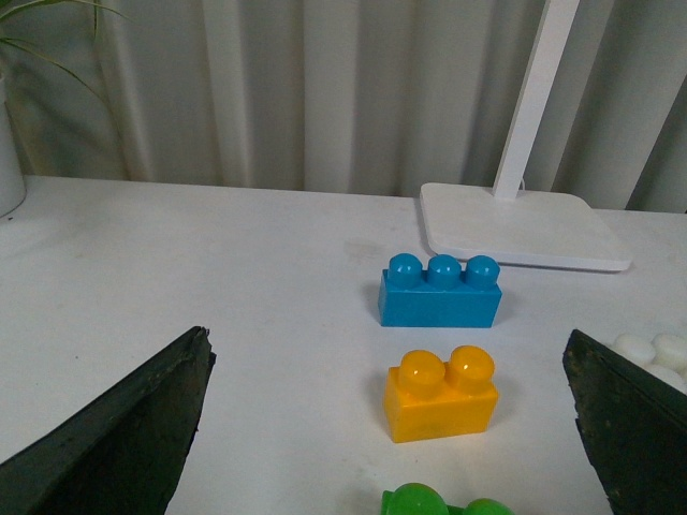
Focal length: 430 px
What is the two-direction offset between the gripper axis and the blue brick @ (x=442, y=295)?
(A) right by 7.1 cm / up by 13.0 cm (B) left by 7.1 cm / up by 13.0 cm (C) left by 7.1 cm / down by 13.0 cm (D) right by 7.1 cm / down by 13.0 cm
D
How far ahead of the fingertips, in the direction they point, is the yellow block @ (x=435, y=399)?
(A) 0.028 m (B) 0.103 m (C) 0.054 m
B
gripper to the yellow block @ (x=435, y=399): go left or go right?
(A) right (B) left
A
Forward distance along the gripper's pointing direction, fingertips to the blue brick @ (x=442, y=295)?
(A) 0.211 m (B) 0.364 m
A
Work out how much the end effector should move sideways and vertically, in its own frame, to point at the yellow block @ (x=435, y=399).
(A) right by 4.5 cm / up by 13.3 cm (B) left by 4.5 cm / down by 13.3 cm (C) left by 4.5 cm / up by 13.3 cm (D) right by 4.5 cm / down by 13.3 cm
D
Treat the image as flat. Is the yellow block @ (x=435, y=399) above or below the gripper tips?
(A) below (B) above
A
